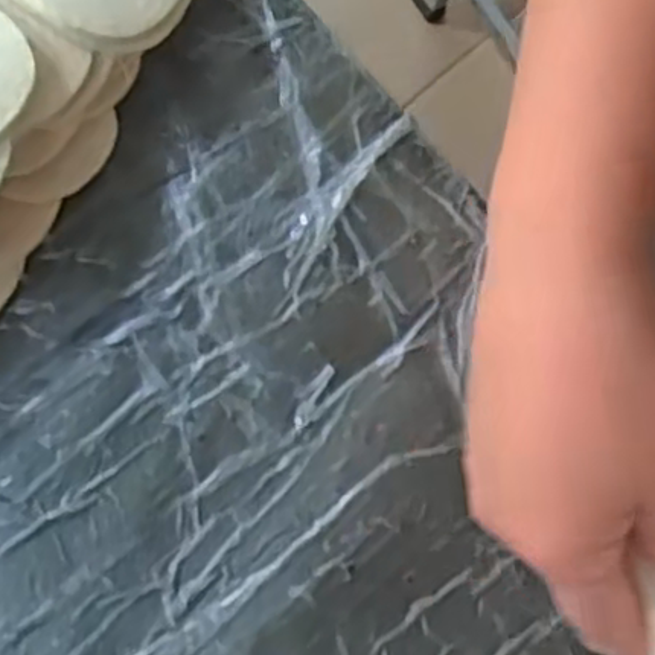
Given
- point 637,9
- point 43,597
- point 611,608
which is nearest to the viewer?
point 637,9

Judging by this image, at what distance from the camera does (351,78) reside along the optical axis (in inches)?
15.68

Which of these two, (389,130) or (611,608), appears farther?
(389,130)

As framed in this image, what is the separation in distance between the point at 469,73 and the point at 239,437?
959mm

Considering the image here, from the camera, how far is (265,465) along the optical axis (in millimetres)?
383

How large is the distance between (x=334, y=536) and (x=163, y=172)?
15.4 centimetres

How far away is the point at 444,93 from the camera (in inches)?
49.16

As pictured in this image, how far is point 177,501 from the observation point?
0.381 metres

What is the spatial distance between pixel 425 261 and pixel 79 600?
17.8 cm

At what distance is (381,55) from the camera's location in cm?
123.2

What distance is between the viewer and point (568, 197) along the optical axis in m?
0.275

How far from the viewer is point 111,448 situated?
1.251ft

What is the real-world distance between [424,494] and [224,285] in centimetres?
10.8

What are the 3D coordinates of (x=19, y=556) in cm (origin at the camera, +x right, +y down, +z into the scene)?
(-11.2, 8.1, 37.5)

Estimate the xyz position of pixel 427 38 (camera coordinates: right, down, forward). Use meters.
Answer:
(0.127, -0.369, 1.234)

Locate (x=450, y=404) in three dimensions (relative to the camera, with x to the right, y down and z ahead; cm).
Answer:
(4.6, 2.8, 38.5)

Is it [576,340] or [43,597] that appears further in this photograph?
[43,597]

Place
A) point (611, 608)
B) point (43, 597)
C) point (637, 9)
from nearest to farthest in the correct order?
point (637, 9)
point (611, 608)
point (43, 597)

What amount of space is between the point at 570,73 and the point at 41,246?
211mm

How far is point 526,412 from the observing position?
28.8 centimetres

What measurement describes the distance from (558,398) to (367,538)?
0.399ft

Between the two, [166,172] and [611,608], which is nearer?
[611,608]

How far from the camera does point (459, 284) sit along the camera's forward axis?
0.391 meters
